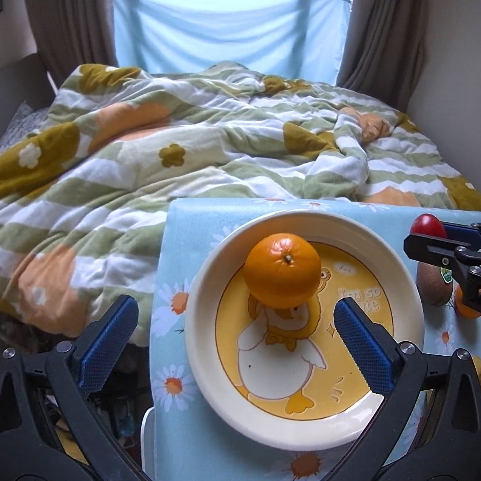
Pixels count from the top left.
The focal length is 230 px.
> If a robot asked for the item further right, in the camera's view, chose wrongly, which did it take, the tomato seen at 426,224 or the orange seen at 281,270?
the orange
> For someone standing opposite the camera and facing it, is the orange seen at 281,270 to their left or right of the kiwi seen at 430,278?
right
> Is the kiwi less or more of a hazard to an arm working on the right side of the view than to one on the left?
more
